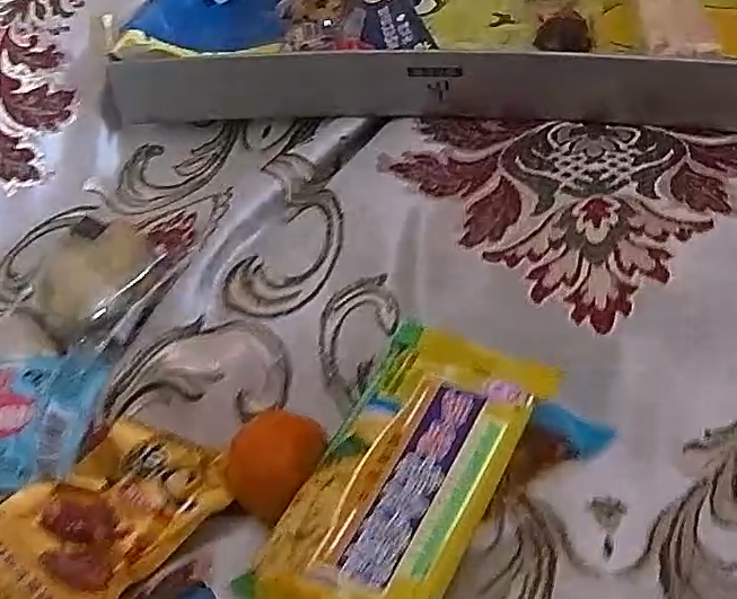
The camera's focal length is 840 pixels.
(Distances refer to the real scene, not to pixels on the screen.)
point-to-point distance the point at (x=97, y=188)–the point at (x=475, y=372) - 24 cm
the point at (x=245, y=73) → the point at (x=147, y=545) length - 22 cm
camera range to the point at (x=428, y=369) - 27 cm
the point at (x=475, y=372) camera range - 27 cm
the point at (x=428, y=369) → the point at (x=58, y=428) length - 14 cm
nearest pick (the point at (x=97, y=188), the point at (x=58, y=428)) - The point at (x=58, y=428)
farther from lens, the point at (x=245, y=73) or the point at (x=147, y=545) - The point at (x=245, y=73)
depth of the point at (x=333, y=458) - 25 cm
